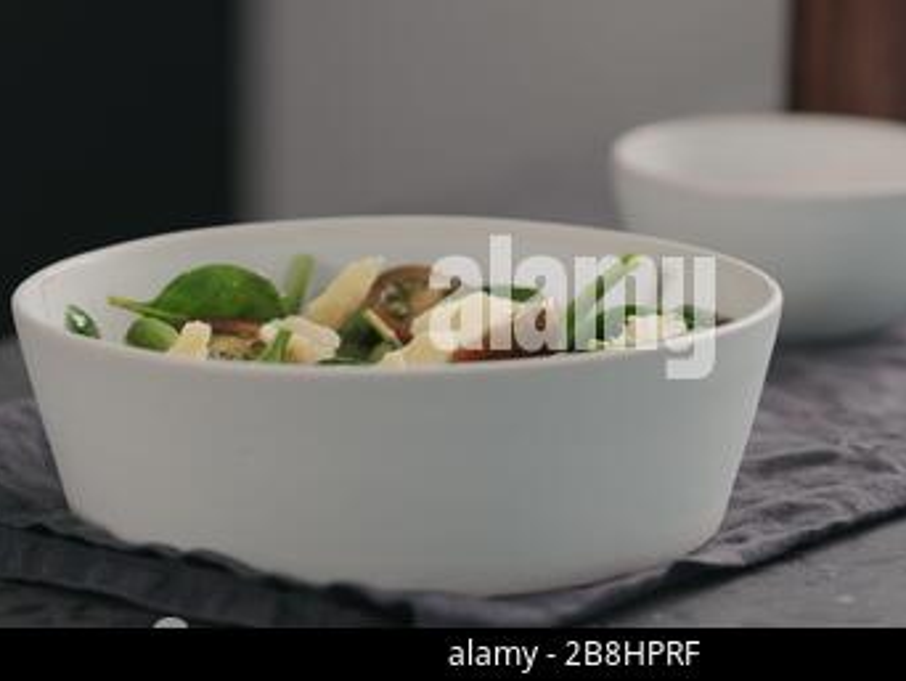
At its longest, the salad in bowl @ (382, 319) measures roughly 6.8 in.
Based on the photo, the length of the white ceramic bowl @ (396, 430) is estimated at 6.7 in.
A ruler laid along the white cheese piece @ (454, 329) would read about 1.4 in.
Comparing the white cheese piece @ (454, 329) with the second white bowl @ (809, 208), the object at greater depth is the second white bowl.
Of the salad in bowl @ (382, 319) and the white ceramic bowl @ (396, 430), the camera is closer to the white ceramic bowl.
